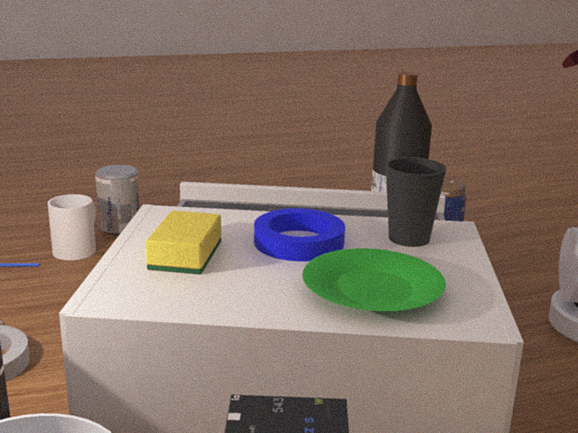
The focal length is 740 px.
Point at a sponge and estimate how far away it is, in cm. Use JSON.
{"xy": [183, 242], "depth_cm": 80.0}
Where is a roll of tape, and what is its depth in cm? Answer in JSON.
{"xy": [298, 245], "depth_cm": 84.1}
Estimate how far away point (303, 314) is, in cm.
73.2
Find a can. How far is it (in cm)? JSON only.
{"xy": [116, 197], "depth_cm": 128.4}
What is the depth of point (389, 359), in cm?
70.5
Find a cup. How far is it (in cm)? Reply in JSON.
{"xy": [412, 198], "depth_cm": 86.6}
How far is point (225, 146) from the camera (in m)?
1.867
